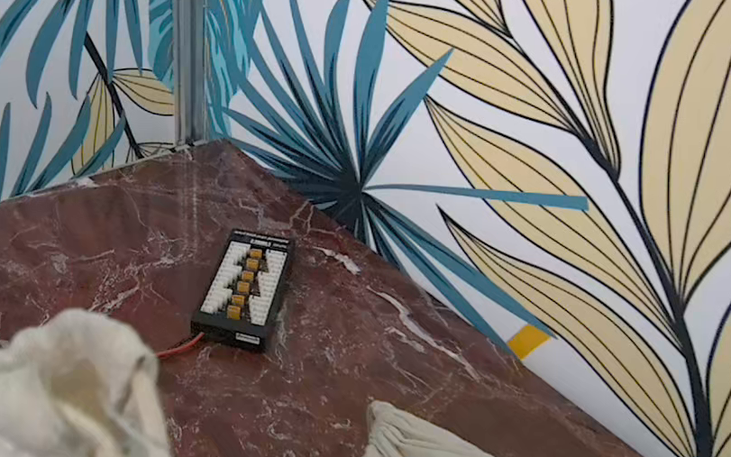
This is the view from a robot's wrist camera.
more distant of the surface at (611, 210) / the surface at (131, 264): the surface at (131, 264)
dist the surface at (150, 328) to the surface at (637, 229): 37.9 centimeters
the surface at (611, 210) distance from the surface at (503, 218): 8.4 centimeters
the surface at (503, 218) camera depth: 55.6 centimeters
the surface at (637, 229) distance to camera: 48.8 centimeters
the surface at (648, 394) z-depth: 51.4 centimeters
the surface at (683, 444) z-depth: 50.6 centimeters
